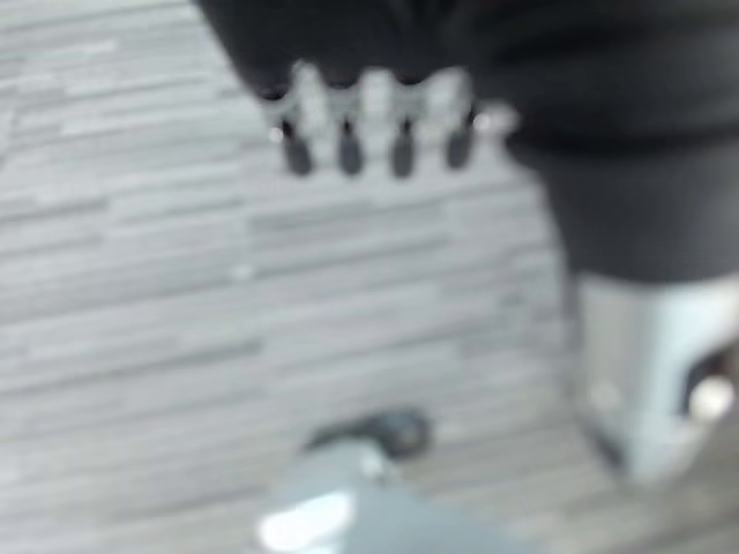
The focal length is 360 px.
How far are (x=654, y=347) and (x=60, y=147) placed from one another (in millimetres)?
799

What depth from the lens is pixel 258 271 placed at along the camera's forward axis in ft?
1.737

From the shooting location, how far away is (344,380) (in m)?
0.488

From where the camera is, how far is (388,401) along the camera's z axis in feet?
1.577

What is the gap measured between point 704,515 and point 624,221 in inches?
28.56

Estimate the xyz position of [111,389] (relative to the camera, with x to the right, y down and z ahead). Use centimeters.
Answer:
(-33.5, 11.6, 45.7)

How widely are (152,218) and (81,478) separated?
353 mm

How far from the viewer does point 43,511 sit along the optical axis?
41.0 cm

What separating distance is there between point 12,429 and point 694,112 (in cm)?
65.6

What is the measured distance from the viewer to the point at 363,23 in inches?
3.04

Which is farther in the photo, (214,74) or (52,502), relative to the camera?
(214,74)

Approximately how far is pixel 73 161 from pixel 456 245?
24.37 inches

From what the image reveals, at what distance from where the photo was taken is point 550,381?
0.508 metres

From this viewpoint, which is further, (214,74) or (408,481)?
(214,74)

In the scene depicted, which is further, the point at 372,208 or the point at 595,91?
the point at 372,208

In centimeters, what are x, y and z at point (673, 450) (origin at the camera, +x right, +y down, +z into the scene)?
(13.6, 7.0, 16.6)

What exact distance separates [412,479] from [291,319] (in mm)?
271

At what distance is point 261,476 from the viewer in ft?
1.458

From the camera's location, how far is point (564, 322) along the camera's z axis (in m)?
0.532

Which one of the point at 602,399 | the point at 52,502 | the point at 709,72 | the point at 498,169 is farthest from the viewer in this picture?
the point at 498,169

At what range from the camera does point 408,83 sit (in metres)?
0.100

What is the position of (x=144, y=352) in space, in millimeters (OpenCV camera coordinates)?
(-306, 72, 477)

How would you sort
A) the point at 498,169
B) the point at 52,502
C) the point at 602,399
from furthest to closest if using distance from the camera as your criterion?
the point at 498,169, the point at 52,502, the point at 602,399
